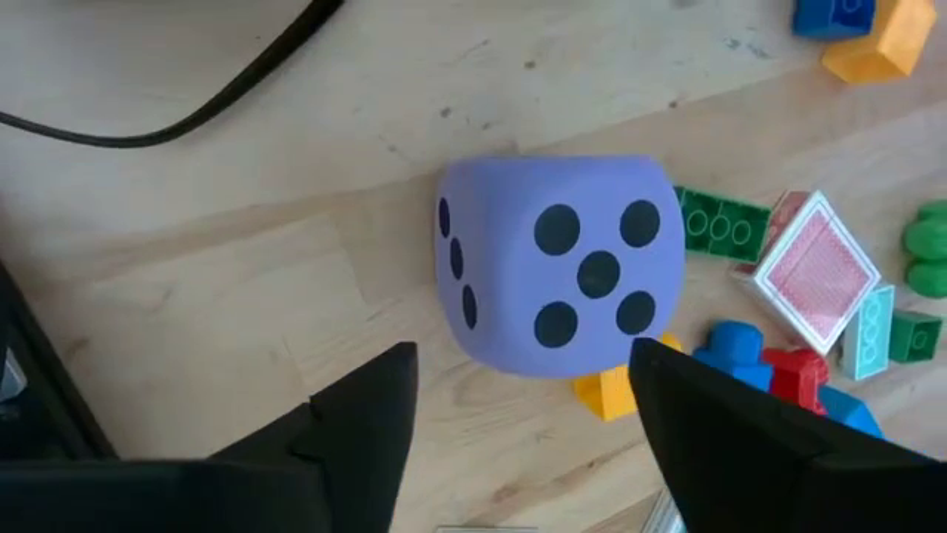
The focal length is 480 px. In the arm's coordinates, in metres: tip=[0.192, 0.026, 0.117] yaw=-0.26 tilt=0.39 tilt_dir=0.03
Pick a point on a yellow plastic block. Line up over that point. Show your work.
Yellow plastic block: at (876, 58)
Where the gripper would land: (402, 255)
Offset right in the image ≈ 0.253 m
Offset up in the image ≈ 0.094 m
Image right, in the arm's axes = (cos(yaw), sin(yaw)) = (cos(-0.26), sin(-0.26)) = (0.966, -0.257)
Image up, in the arm's axes = (-sin(yaw), cos(yaw)) = (0.257, 0.966)
Move = offset right × image right + offset up × image up = 0.253 × (0.966, -0.257) + 0.094 × (0.257, 0.966) = (0.269, 0.026) m
Goal = tip + move = (0.192, 0.026) + (0.269, 0.026) = (0.461, 0.052) m
Distance to move = √(0.269² + 0.026²) = 0.270 m
Lined up already (within 0.02 m)? 0.270 ≥ 0.02, so no
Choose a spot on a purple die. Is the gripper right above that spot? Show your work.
Purple die: at (560, 228)
Where the gripper would land: (402, 255)
Offset right in the image ≈ 0.035 m
Offset up in the image ≈ 0.021 m
Image right, in the arm's axes = (cos(yaw), sin(yaw)) = (cos(-0.26), sin(-0.26)) = (0.966, -0.257)
Image up, in the arm's axes = (-sin(yaw), cos(yaw)) = (0.257, 0.966)
Move = offset right × image right + offset up × image up = 0.035 × (0.966, -0.257) + 0.021 × (0.257, 0.966) = (0.039, 0.011) m
Goal = tip + move = (0.192, 0.026) + (0.039, 0.011) = (0.231, 0.037) m
Distance to move = √(0.039² + 0.011²) = 0.041 m
Lined up (within 0.02 m)? 0.041 ≥ 0.02, so no
